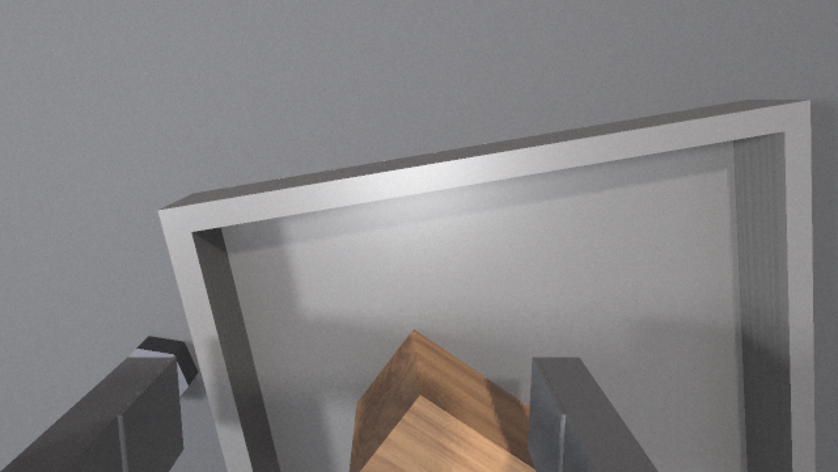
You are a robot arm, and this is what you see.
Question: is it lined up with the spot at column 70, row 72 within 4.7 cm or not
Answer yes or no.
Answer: No.

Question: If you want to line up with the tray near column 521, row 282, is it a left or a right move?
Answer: Should be right.

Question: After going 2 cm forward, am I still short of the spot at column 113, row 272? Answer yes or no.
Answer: Yes.

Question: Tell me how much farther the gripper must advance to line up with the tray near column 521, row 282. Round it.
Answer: About 4 cm.

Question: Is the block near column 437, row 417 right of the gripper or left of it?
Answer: Confirmed: right.

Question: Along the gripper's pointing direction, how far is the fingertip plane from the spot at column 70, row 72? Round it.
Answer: 4 cm along the approach axis.

